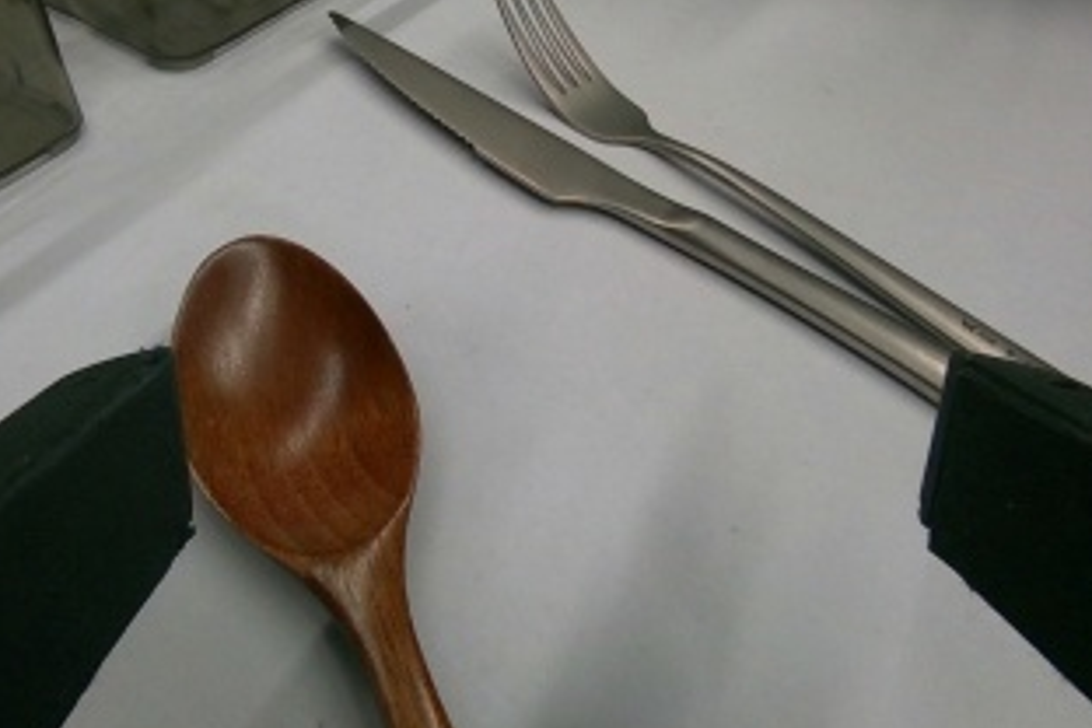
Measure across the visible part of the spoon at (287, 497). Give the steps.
True span ≈ 3.3 cm
Opposite edges: (216, 506), (414, 483)
Span in the image = √((414 − 216)² + (506 − 483)²) = 199 px
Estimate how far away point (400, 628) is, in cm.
11.5
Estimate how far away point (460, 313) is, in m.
0.170
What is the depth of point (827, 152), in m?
0.224
